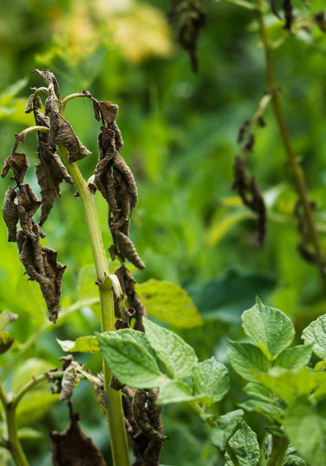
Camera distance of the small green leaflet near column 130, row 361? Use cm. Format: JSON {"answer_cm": 50.0}
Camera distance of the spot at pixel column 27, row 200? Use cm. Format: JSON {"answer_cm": 56.8}
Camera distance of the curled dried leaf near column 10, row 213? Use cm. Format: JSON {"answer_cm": 56.5}
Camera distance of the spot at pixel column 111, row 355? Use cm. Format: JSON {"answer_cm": 49.4}
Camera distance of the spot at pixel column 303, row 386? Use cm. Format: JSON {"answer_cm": 48.5}
